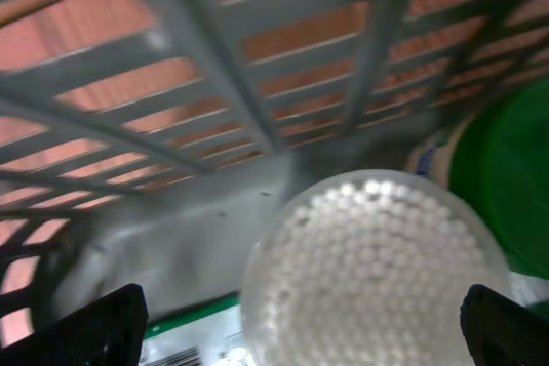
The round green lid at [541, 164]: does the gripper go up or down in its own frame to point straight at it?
up
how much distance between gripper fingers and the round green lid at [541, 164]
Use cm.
8.3 centimetres
